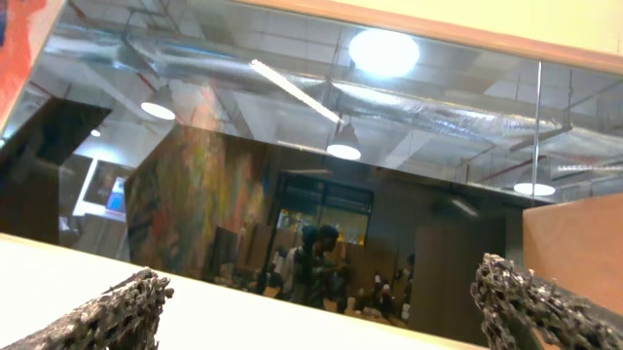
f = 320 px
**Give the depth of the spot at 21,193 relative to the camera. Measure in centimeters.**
Depth: 92.8 cm.

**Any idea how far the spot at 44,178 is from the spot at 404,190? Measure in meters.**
I get 1.127 m.

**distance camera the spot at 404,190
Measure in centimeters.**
The camera is 105.0 cm from the spot at 404,190.

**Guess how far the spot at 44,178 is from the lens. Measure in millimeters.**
It's about 949 mm away.

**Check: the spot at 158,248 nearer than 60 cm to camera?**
Nope

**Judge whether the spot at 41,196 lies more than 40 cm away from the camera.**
Yep

